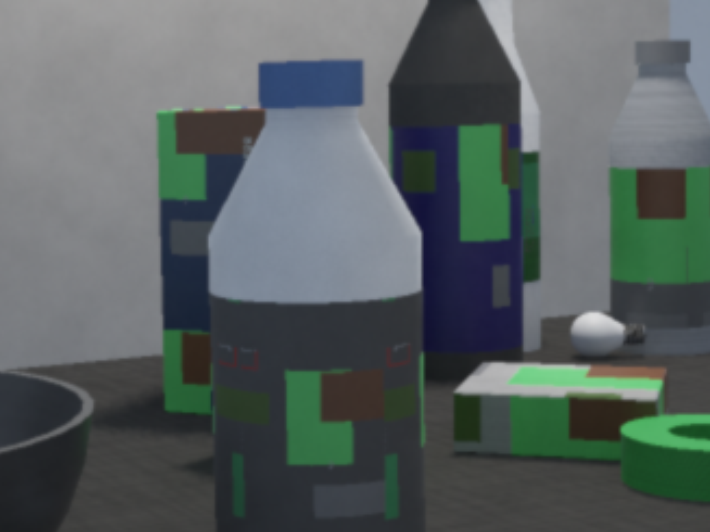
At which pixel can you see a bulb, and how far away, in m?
(602, 335), 0.938 m

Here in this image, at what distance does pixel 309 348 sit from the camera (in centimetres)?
45.3

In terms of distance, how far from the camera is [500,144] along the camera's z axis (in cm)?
87.5

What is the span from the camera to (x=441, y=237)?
874 mm

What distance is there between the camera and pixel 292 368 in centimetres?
45.4

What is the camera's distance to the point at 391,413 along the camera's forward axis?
0.463 m

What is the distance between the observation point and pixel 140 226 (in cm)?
125.8

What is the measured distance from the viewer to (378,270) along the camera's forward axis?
1.498 ft

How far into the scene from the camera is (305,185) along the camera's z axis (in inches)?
17.97
